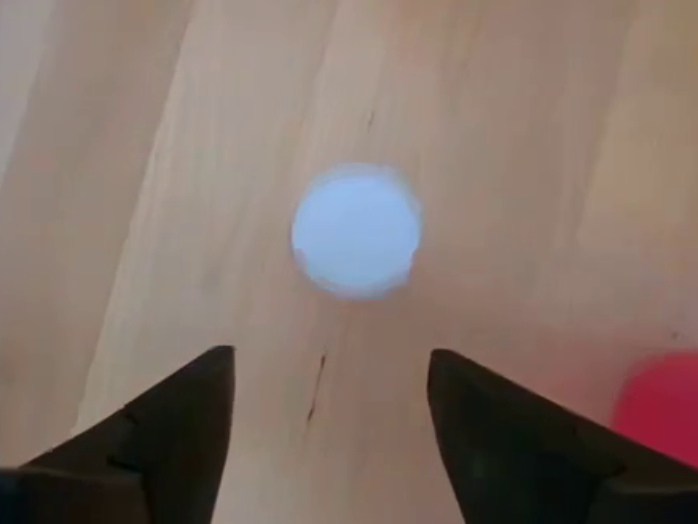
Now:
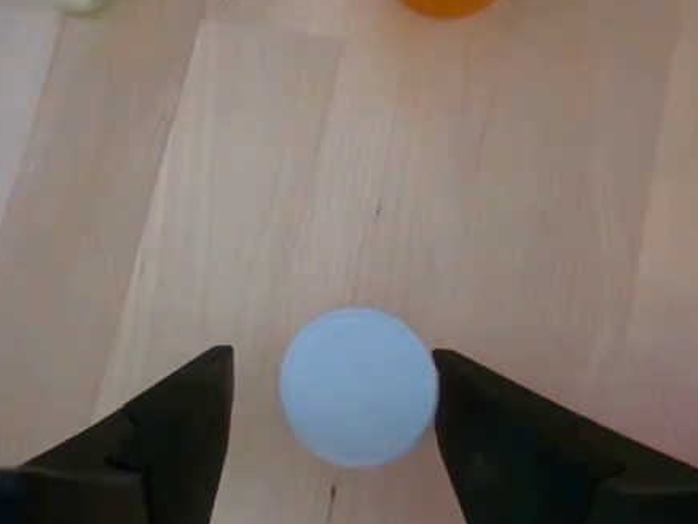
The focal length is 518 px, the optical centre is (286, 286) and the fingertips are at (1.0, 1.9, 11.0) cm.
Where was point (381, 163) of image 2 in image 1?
[375, 78]
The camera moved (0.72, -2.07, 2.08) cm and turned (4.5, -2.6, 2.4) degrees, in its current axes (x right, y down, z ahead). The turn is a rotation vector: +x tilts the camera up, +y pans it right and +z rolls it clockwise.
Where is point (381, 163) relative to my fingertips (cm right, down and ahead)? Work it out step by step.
In image 1: (375, 78)
Lens distortion: small
With the camera's turn undone = (375, 78) rotated by (-4.5, 2.6, -2.4) degrees = (389, 118)
Shift in y = 118 - 163 = -45 px
Pixels from centre = 118 - 286 = -168 px
Depth = (focal length * move down - pixels from centre * move ahead) / shift = (518 * (-2.07) - (-168) * 2.08) / (-45) = (-1072.26 - (-349.44)) / (-45) = -722.82 / (-45) = 16.1 cm
Right of the camera = (x - centre x) * depth / focal length = (381 - 286) * 16.1 / 518 = 3.0 cm
Down from the camera = (y - centre y) * depth / focal length = (163 - 286) * 16.1 / 518 = -3.8 cm
From the fingertips = (right, down, depth) - fingertips = (3.0, -3.8, 16.1) - (1.0, 1.9, 11.0) = (2.0, -5.7, 5.1) cm
If I closed now, would that point be between the fingertips? no
